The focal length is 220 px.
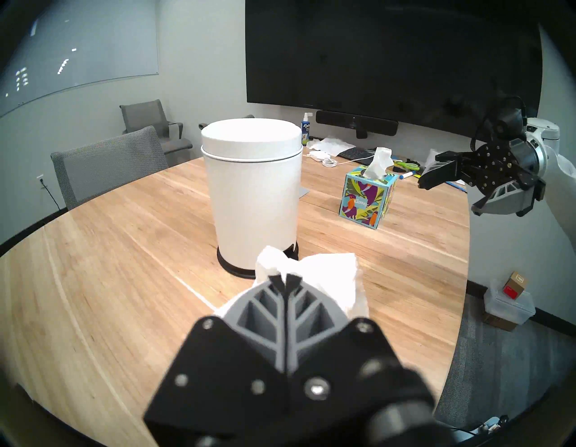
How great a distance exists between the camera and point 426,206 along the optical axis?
2.343 feet

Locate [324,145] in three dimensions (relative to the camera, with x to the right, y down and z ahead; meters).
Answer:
(0.217, -0.437, 1.235)

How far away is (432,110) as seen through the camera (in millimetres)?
923

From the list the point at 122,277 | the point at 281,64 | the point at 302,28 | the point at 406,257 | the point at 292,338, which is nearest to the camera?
the point at 292,338

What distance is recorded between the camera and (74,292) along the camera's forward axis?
361 mm

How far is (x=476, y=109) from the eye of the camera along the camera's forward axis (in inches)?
31.77

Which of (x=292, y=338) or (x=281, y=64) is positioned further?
(x=281, y=64)

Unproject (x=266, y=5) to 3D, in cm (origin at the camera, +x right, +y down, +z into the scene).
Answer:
(-12.4, -129.2, 109.2)

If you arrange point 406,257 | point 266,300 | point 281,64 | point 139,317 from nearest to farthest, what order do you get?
point 266,300 < point 139,317 < point 406,257 < point 281,64

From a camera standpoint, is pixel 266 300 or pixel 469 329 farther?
pixel 469 329

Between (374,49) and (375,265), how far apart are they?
1068 mm

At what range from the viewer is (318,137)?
1.462 m

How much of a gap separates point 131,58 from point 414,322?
2913 mm

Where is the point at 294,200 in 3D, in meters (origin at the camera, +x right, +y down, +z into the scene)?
(0.014, -0.039, 0.392)

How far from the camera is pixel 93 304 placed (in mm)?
347

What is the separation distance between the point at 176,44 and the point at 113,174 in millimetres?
1826

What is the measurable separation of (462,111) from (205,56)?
6.268 ft

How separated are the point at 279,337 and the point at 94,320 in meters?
0.437

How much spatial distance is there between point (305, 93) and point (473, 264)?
146.2 cm

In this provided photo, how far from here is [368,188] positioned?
54.7cm

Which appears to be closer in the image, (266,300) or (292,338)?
(292,338)

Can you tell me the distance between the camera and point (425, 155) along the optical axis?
44.25 inches

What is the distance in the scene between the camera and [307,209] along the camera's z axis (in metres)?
0.665
